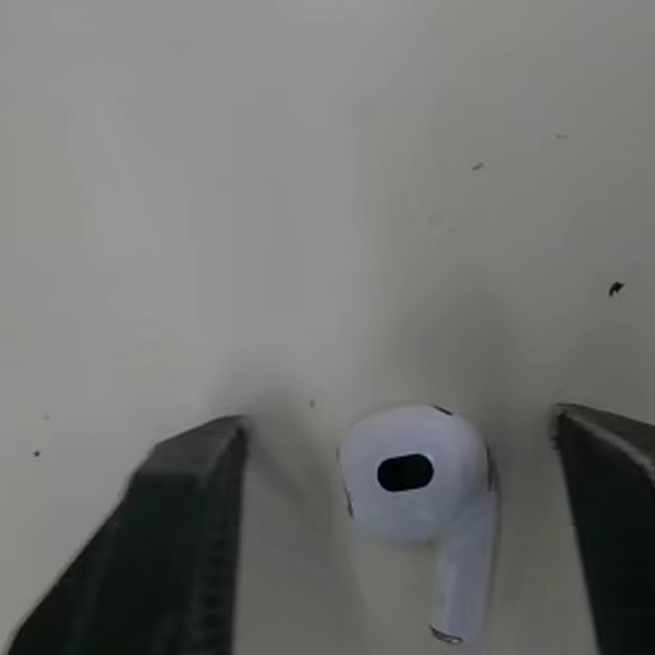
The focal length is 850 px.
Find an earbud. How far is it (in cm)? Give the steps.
Location: (413, 461)
Edge pixels: (375, 538), (496, 508)
Size in pixels = √((496 − 375)² + (538 − 508)²) = 125 px
Actual size ≈ 1.5 cm
Depth = focal length × actual size ÷ size in pixels = 850 × 1.5 ÷ 125 = 10.2 cm
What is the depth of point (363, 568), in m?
0.108
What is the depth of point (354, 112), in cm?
9.6
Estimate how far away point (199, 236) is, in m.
0.101
